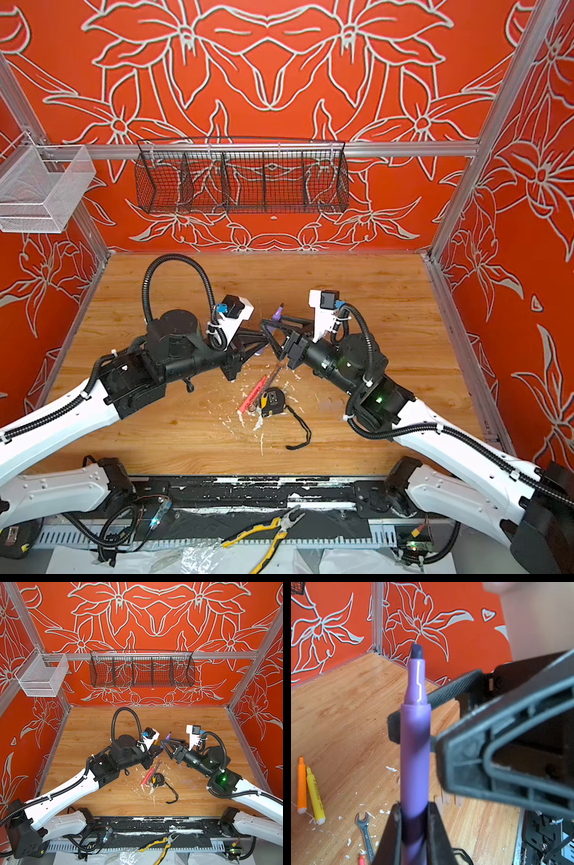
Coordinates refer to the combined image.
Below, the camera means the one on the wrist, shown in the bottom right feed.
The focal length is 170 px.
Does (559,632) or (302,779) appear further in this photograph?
(302,779)

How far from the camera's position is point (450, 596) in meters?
0.562

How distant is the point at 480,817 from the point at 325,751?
0.387 metres

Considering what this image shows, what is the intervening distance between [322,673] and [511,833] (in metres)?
0.730

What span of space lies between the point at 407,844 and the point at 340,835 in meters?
0.321

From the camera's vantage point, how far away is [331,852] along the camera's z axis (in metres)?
0.288

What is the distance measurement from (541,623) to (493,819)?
1.282 feet

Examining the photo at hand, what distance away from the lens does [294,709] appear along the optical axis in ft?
1.469

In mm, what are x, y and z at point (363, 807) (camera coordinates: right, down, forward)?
(-144, 161, 344)

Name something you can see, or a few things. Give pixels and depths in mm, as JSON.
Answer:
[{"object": "purple pen", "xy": [415, 750], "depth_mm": 80}, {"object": "orange pen", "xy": [301, 784], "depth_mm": 325}]

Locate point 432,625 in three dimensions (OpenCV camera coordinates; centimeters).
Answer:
(-0.4, -35.1, 64.1)

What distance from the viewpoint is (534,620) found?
105 mm

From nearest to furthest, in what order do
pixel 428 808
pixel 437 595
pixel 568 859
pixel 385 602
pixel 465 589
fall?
pixel 428 808 < pixel 568 859 < pixel 465 589 < pixel 437 595 < pixel 385 602

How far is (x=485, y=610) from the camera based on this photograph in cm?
54.6

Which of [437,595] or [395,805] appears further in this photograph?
[437,595]

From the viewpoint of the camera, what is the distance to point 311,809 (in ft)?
1.036

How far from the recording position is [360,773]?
385mm

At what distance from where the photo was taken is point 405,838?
7.3cm
